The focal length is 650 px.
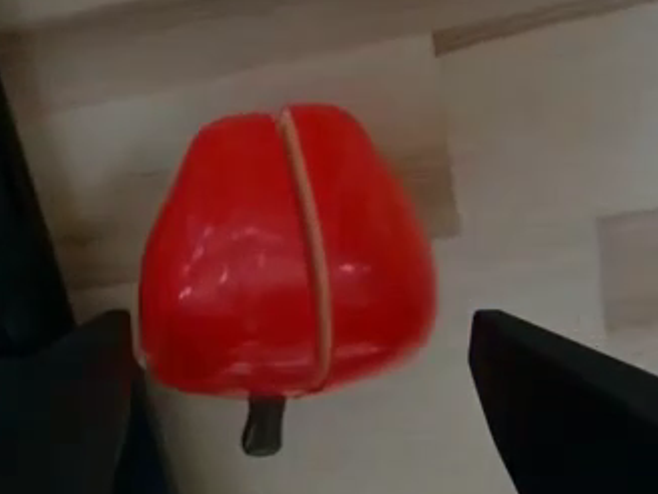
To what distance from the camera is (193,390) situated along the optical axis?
4.55 inches

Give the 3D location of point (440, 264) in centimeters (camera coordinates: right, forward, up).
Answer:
(2.6, 15.9, -0.4)

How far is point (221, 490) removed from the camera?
0.183 meters

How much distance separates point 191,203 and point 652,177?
0.102 metres

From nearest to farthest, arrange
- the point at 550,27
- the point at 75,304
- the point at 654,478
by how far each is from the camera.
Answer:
1. the point at 654,478
2. the point at 550,27
3. the point at 75,304

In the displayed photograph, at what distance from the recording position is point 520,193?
0.501 feet

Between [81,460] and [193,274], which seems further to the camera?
[193,274]

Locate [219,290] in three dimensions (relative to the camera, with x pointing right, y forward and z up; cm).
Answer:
(-1.9, 10.9, -0.7)

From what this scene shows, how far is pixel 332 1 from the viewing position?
0.463 ft

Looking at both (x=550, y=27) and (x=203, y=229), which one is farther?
(x=550, y=27)

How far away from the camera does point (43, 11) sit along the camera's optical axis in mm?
144

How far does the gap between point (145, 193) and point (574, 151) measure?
9.9 centimetres

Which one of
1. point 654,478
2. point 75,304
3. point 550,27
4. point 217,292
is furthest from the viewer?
point 75,304

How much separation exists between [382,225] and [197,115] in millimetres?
59

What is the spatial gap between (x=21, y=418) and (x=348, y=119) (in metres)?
0.084

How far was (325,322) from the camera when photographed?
0.363 ft

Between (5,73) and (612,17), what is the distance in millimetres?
137

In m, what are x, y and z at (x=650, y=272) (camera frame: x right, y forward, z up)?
(0.072, 0.157, -0.006)

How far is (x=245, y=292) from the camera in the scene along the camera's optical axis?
10.9 centimetres

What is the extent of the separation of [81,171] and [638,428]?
0.131 m

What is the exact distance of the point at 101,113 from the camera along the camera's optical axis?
151 millimetres

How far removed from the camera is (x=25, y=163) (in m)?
0.150

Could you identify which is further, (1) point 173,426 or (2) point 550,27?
(1) point 173,426
